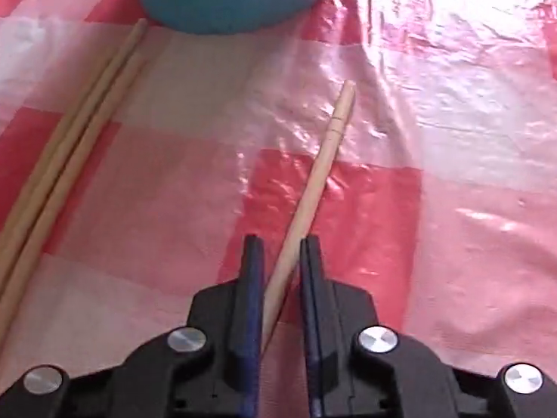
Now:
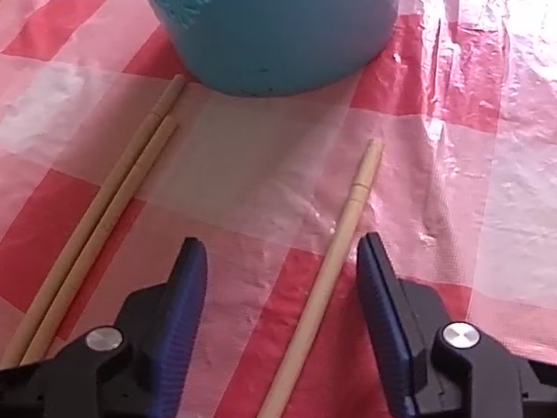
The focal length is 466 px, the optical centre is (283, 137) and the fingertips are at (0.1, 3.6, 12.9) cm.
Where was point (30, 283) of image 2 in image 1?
[5, 205]
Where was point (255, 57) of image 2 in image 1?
out of view
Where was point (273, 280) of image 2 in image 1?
[249, 175]
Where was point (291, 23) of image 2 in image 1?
out of view
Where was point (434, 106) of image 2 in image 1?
[372, 37]
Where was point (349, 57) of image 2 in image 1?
out of view
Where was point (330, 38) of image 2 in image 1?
out of view
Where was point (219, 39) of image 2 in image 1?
out of view
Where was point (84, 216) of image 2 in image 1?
[61, 143]
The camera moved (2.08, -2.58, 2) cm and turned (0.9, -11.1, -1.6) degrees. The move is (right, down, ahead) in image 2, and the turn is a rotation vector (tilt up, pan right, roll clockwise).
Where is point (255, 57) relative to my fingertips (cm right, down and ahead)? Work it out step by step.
Same point in image 1: out of view, so can't triangulate
Depth by eye ≈ 15.9 cm
Right of the camera = (x - centre x) × depth / focal length = (255 - 283) × 15.9 / 466 = -1.0 cm
Down from the camera = (y - centre y) × depth / focal length = (57 - 137) × 15.9 / 466 = -2.7 cm
Offset = (right, down, depth) - fingertips = (-1.0, -2.7, 15.9) - (0.1, 3.6, 12.9) = (-1.1, -6.3, 3.0) cm
Would closing now pinch that exact spot? no
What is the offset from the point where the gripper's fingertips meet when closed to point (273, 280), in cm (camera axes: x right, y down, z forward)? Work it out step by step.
Same point in image 1: (249, 175)
Lens distortion: small
Without the rotation = (249, 175) rotated by (-0.9, 11.1, 1.6) degrees = (338, 183)
Shift in y = 183 - 280 = -97 px
Pixels from centre = 183 - 137 = 46 px
Depth = (focal length × move down - pixels from centre × move ahead) / shift = (466 × (-2.58) - 46 × 2) / (-97) = (-1202.28 - 92) / (-97) = -1294.28 / (-97) = 13.3 cm
Right of the camera = (x - centre x) × depth / focal length = (273 - 283) × 13.3 / 466 = -0.3 cm
Down from the camera = (y - centre y) × depth / focal length = (280 - 137) × 13.3 / 466 = 4.1 cm
Offset = (right, down, depth) - fingertips = (-0.3, 4.1, 13.3) - (0.1, 3.6, 12.9) = (-0.4, 0.5, 0.4) cm
Would closing now pinch that exact spot? yes
